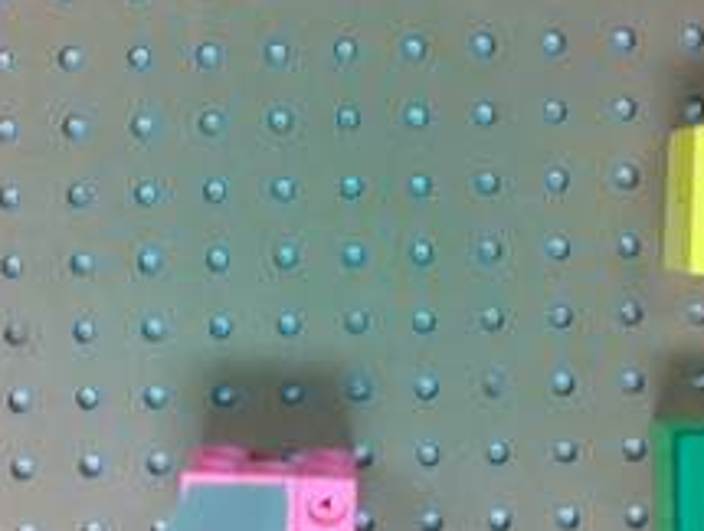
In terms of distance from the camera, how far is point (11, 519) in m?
0.38

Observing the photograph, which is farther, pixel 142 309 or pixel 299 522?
pixel 142 309

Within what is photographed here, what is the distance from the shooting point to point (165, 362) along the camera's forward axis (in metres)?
0.37

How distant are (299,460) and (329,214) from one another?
0.09 meters

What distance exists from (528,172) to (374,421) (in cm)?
10.9

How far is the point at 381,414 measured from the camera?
375mm

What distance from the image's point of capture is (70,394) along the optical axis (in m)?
0.37

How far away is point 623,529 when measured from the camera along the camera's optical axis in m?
0.38

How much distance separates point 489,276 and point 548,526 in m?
0.10

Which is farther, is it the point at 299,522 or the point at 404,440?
the point at 404,440

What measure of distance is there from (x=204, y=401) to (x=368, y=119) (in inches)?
4.77

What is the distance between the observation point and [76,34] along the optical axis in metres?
0.37

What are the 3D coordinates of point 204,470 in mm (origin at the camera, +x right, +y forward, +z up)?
(-50, 343, -70)

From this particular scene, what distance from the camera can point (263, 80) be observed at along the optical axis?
0.37m

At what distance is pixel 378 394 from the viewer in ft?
1.23

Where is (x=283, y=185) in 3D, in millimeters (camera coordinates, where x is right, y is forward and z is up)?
(-26, 373, 30)

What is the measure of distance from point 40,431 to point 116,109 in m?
0.12

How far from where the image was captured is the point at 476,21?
0.37m

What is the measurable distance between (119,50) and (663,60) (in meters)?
0.20

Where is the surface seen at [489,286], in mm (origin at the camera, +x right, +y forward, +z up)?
(51, 373, -8)
